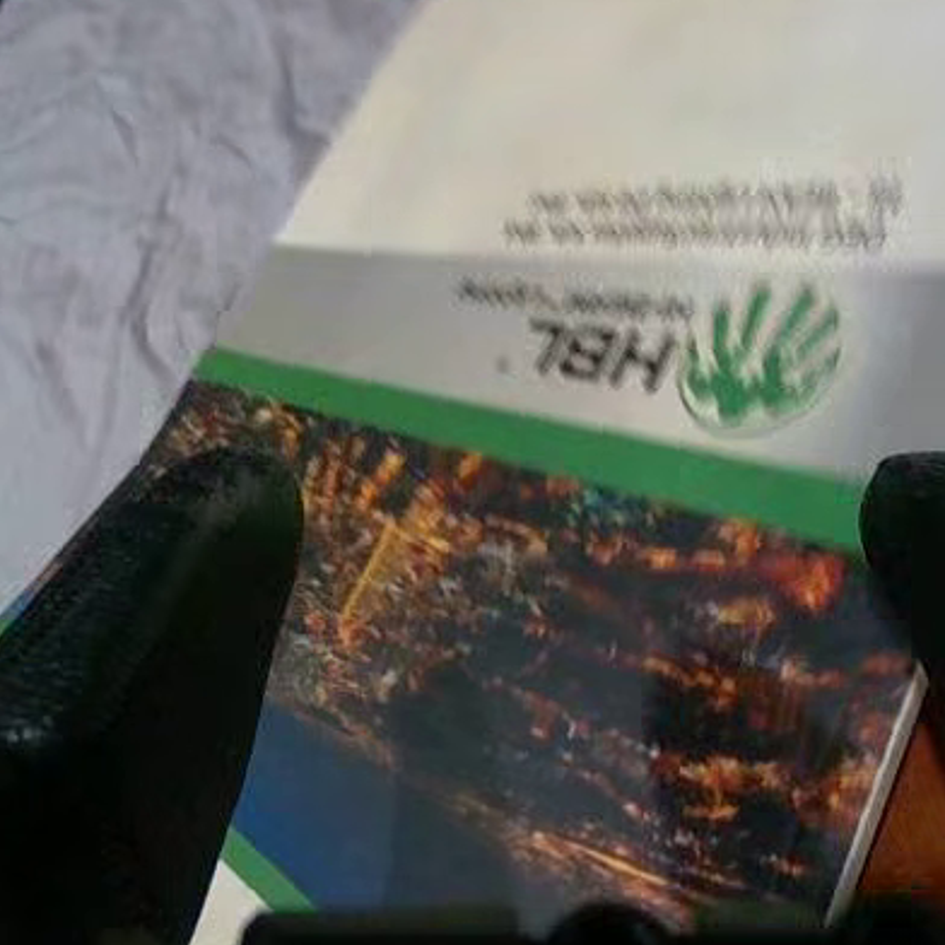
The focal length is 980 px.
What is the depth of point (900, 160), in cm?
14.2
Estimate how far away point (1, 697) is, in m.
0.060
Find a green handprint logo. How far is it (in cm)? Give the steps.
Position in the image: (748, 379)
Edge pixels: (683, 394), (837, 321)
Apparent size = sqrt((837 - 683)^2 + (394 - 321)^2) = 170 px
Physical size ≈ 2.5 cm
Distance from the camera = focal length * physical size / apparent size = 980 * 2.5 / 170 = 14.4 cm
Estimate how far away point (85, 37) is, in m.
0.669
